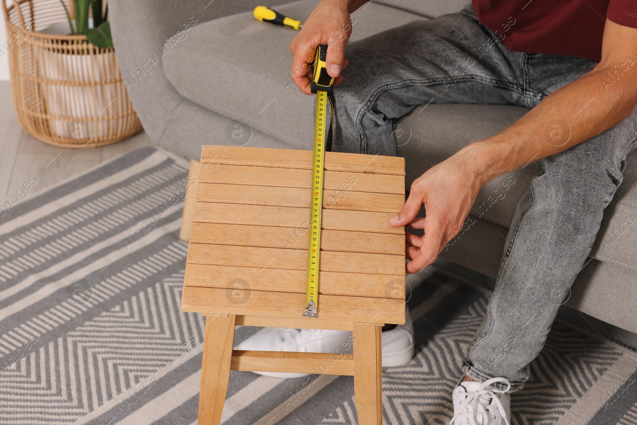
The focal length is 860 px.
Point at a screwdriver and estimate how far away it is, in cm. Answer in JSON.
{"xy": [276, 18], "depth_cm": 155.7}
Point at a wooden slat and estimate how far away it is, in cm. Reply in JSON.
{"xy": [292, 305], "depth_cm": 102.4}
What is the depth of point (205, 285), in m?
1.030
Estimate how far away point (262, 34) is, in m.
1.519
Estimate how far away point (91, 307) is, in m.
1.442
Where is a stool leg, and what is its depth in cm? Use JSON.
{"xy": [189, 201], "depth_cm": 153.5}
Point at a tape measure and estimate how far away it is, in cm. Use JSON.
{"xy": [317, 175], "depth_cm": 111.3}
